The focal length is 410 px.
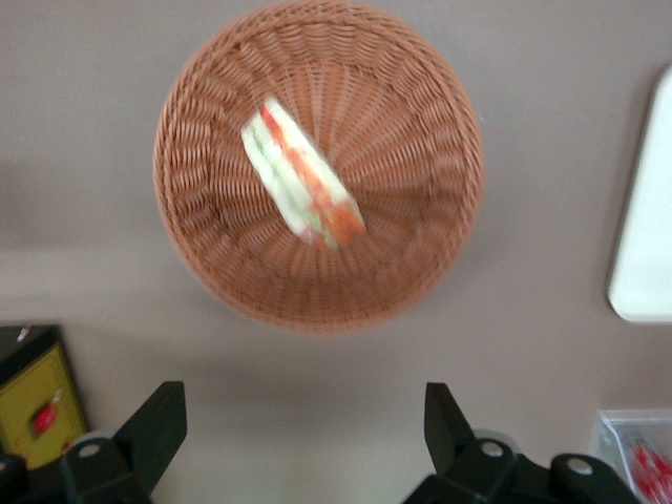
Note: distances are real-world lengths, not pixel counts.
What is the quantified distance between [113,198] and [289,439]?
0.355m

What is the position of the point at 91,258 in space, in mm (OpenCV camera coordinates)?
(-273, 1, 447)

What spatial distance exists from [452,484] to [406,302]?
1.027ft

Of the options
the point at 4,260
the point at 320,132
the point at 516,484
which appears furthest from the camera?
the point at 4,260

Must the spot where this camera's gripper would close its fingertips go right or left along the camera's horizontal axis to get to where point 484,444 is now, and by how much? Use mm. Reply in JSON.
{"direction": "right", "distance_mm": 50}

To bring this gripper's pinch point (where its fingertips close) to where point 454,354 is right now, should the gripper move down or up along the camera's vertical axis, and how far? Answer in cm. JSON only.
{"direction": "down", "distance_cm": 6.2}

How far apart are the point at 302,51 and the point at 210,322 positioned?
303 millimetres

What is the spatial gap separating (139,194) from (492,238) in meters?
0.376

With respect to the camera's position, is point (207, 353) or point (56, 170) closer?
point (56, 170)

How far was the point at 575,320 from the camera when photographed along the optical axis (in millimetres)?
464

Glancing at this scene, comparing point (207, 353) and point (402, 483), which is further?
point (402, 483)

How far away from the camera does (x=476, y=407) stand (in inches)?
19.83

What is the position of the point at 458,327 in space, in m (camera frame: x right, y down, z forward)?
(0.137, 0.080, 0.468)

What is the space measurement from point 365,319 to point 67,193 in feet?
1.106

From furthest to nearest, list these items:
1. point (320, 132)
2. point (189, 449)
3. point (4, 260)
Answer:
1. point (189, 449)
2. point (4, 260)
3. point (320, 132)

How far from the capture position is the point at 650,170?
0.407m

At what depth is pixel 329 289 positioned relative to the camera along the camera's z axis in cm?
43.1

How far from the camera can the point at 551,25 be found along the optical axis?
1.214ft

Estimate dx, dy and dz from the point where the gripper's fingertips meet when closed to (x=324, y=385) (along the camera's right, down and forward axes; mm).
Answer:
(-5, 104, 332)

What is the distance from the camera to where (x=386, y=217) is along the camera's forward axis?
1.364 ft

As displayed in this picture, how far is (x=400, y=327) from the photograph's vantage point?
0.469 m

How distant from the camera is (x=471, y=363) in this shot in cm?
48.3

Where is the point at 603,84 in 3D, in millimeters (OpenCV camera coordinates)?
(252, -165, 385)

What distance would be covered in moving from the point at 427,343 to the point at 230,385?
9.60 inches

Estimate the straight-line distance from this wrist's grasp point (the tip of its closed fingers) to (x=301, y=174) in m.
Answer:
0.191

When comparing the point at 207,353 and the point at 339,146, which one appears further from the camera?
the point at 207,353

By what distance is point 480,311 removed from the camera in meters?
0.462
